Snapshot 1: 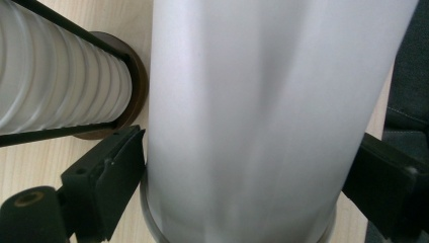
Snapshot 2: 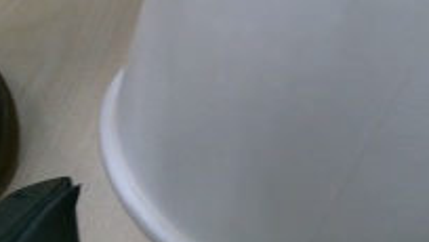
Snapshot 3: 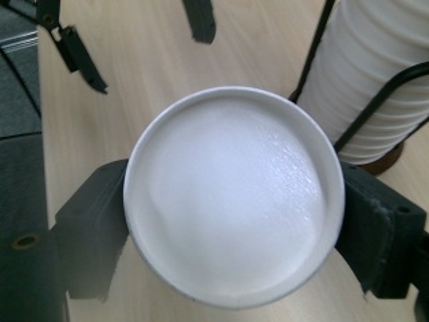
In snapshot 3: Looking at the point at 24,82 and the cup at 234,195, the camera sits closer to the cup at 234,195.
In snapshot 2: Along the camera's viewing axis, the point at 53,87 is 20.2 cm out.
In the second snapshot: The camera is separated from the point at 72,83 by 20.4 cm.
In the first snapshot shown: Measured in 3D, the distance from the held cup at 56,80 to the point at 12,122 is 3.1 cm.
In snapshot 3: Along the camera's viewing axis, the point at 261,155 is 8.7 cm out.
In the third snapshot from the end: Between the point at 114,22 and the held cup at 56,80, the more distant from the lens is the point at 114,22.
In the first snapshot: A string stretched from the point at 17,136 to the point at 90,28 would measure 15.0 cm.
